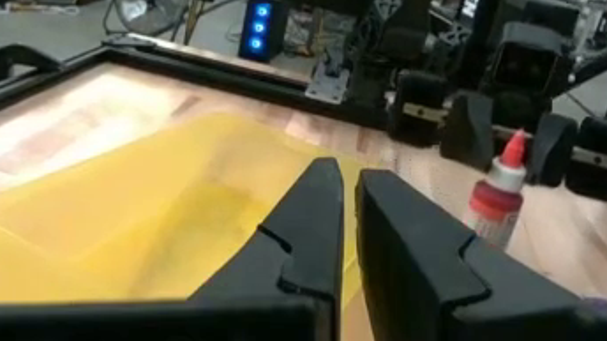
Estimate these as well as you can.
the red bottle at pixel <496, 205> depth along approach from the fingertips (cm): 24.3
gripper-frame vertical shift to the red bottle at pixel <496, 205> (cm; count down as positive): 15.4
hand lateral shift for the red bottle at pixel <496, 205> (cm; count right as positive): 12.1
